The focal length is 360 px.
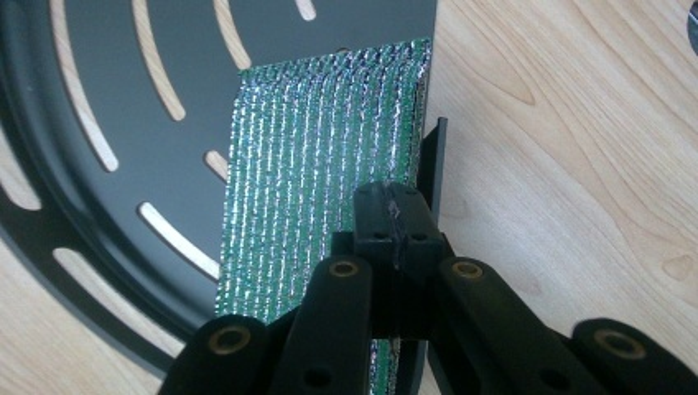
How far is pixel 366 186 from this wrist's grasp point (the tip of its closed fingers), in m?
0.013

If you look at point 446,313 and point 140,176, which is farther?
point 140,176

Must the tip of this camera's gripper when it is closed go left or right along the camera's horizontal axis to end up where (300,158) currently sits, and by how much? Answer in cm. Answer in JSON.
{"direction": "left", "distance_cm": 2.7}

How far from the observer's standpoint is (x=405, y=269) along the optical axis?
0.260 feet

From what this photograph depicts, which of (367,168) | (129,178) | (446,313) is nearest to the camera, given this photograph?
(446,313)

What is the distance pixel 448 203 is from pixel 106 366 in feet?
0.590

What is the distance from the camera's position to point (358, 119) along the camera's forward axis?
127mm

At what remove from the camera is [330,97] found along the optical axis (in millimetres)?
133

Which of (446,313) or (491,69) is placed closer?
(446,313)

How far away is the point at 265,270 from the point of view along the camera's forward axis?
144mm

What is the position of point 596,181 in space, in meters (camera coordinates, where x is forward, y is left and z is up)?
(0.175, -0.122, 0.007)

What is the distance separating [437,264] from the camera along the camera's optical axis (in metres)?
0.078

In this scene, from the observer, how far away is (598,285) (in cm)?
17.1

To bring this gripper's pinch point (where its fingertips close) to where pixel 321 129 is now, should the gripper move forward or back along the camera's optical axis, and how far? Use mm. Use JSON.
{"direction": "forward", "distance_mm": 22}

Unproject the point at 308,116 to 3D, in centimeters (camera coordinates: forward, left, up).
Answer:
(13.7, 1.5, 3.1)

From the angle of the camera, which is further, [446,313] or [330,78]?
[330,78]

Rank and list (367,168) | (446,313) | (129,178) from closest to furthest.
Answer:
(446,313) < (367,168) < (129,178)

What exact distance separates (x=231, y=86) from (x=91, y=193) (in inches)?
3.33

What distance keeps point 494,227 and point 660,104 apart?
0.344ft

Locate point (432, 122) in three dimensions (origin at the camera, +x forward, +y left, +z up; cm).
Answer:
(17.6, -4.1, 3.7)

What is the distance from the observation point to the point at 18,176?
0.532 ft

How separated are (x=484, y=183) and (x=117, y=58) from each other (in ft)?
0.626

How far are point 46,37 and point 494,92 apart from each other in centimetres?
22.3

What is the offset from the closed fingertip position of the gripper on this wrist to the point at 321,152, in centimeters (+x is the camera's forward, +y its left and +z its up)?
(2.2, 1.9, 2.3)

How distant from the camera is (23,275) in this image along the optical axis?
170 millimetres

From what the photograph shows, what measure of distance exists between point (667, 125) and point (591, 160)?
4.2 cm

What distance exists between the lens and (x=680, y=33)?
18.0 cm
